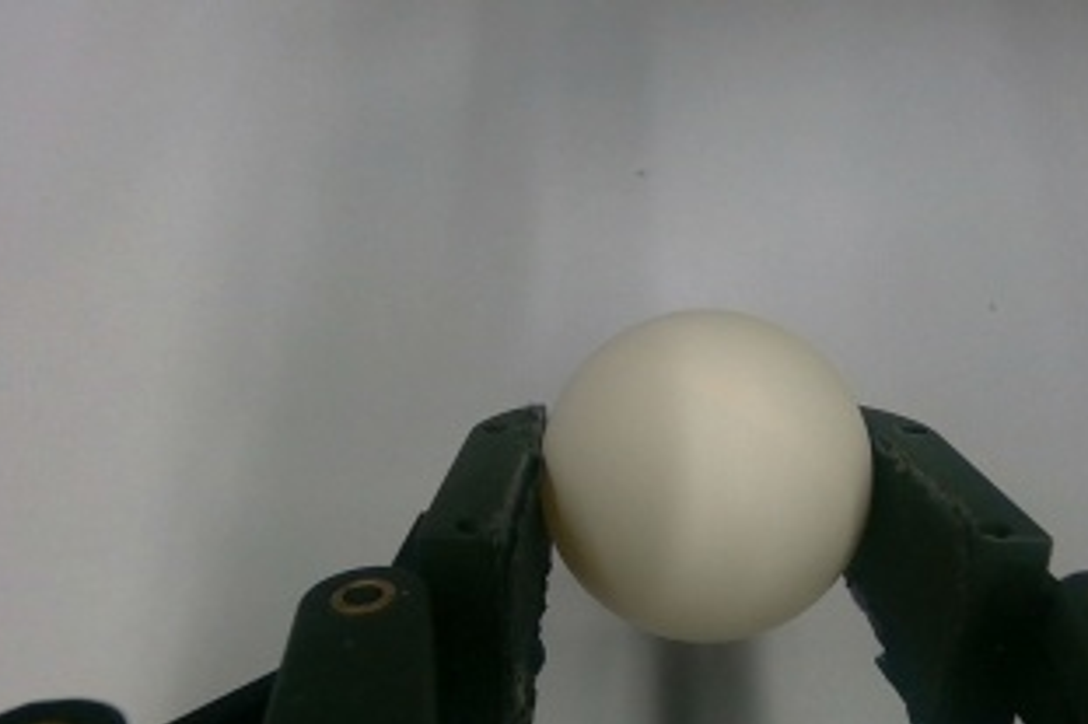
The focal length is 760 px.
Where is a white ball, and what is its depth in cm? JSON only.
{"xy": [704, 445], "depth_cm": 8.0}
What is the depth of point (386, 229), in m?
0.16
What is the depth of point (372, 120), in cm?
17.2
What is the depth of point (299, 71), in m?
0.18
